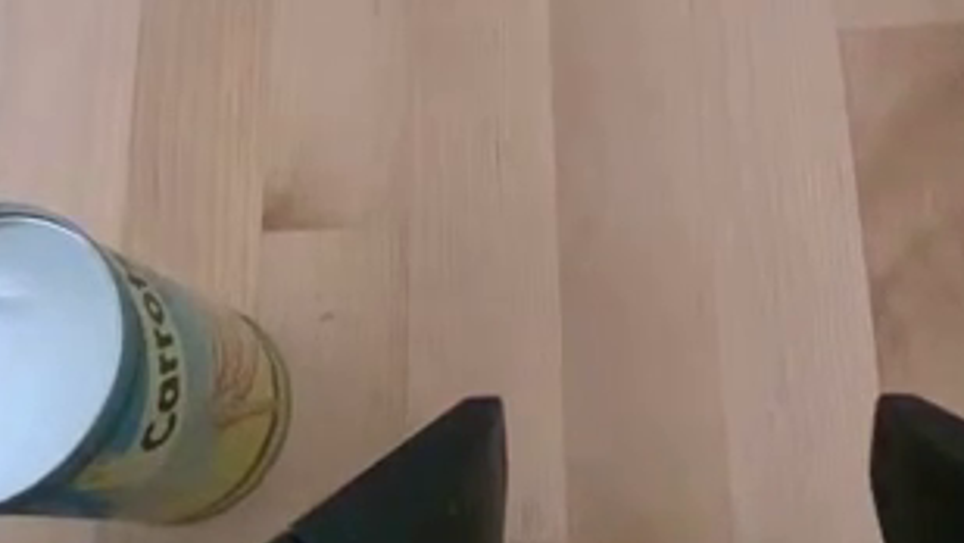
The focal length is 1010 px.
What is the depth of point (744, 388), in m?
0.30
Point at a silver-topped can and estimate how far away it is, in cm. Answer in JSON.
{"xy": [45, 388], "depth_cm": 21.4}
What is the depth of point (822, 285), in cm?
30.5
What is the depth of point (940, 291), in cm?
30.3
